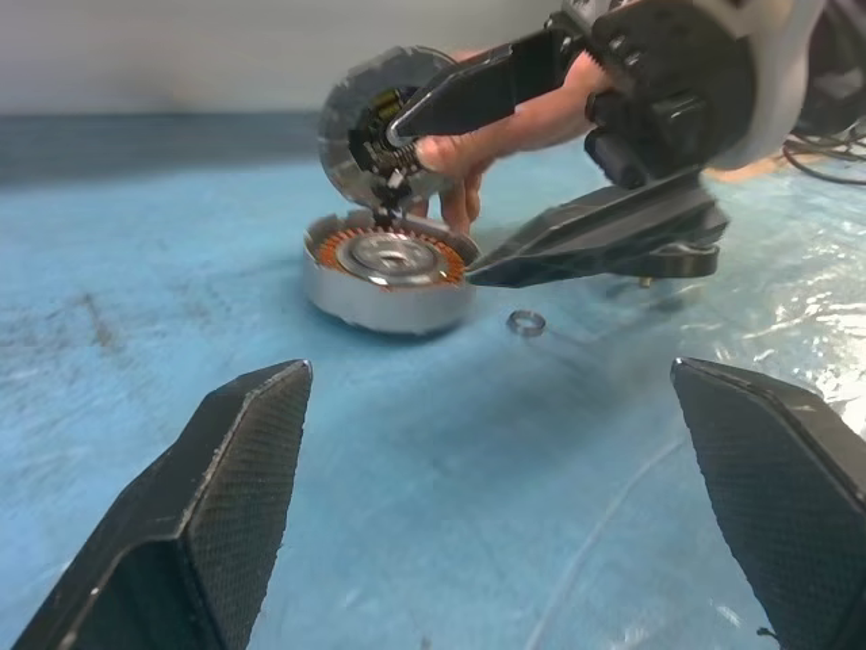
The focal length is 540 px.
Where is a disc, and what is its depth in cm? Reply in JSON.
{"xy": [371, 172], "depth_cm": 26.8}
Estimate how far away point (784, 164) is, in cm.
71.2
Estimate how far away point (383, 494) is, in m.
0.181
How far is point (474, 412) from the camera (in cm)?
22.3
